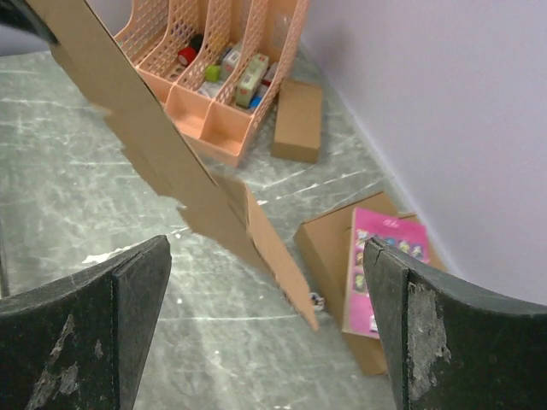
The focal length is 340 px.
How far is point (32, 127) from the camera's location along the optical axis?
2.067 ft

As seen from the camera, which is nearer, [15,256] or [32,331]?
[32,331]

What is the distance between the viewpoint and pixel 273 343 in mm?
530

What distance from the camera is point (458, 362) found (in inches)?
3.05

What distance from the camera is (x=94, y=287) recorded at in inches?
3.46

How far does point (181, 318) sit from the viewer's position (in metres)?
0.522

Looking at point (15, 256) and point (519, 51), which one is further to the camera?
point (15, 256)

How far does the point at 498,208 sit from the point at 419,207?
0.568ft

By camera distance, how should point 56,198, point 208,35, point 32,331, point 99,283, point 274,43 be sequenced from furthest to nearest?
point 274,43 > point 208,35 > point 56,198 > point 99,283 > point 32,331

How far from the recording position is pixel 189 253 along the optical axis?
573 millimetres

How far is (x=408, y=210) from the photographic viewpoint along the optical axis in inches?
27.74

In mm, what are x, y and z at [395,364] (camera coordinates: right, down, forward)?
(39, 54, 112)

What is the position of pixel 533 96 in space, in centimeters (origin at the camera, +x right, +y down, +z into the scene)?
(33.9, -14.2, 44.4)

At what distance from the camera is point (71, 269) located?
1.723 feet

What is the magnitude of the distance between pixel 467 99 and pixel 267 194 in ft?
1.241

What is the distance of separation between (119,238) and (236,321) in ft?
0.788

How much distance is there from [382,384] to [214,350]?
27.1cm

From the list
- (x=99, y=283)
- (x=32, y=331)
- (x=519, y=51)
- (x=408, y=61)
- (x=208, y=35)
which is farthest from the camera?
(x=208, y=35)

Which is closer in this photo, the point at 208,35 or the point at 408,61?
the point at 408,61

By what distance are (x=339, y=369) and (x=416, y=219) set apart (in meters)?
0.278

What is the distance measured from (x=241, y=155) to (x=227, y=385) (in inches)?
15.93

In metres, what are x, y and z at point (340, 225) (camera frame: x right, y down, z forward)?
(0.105, 0.039, 0.584)

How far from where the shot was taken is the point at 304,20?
66.9 cm
